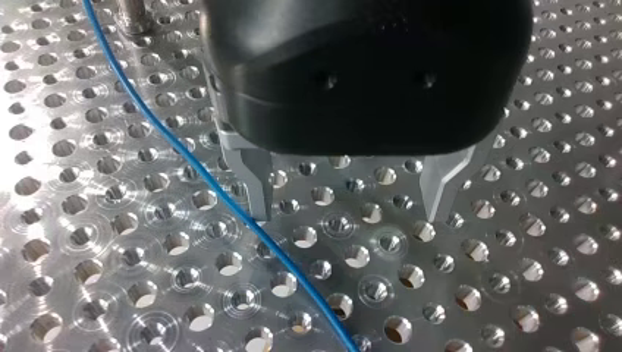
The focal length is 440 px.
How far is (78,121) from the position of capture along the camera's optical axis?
0.184 m

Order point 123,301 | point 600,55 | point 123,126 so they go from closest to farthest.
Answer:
point 123,301 → point 123,126 → point 600,55

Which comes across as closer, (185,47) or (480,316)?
(480,316)

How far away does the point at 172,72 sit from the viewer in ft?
0.676

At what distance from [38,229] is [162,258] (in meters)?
0.044

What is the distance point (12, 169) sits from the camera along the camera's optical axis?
0.550ft

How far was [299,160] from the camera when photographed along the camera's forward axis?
18.2cm

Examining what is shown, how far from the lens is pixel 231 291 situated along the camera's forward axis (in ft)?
0.485

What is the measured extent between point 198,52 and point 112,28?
1.80 inches

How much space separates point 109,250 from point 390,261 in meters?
0.098

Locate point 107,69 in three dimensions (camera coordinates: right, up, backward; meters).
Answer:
(-0.095, 0.055, -0.204)

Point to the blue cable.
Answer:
(213, 185)

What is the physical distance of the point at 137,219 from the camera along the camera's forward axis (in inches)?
6.30

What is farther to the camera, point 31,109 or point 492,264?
point 31,109

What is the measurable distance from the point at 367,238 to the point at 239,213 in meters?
0.048

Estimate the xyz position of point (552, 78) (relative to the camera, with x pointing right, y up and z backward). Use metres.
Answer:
(0.122, 0.058, -0.231)

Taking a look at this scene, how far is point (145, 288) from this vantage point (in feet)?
0.479

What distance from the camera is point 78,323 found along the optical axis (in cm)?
13.7
